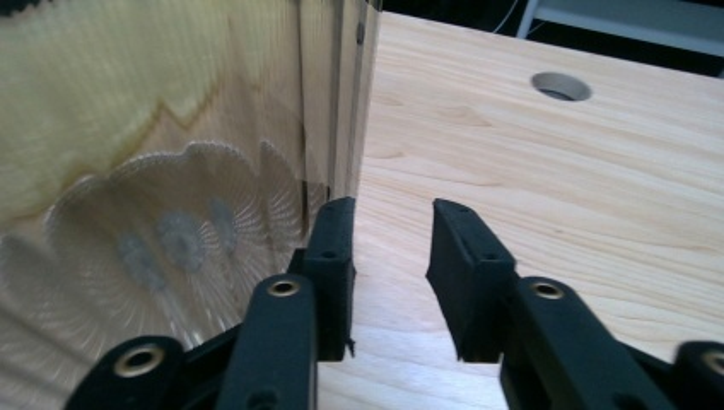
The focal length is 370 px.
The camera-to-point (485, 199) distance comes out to 0.22 metres.
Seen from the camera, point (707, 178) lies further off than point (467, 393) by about 0.09 metres.
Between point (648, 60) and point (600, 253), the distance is 1.94 metres.
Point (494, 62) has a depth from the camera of 0.34 metres.
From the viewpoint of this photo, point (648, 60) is 1.62 metres away.
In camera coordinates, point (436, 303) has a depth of 0.17 metres.
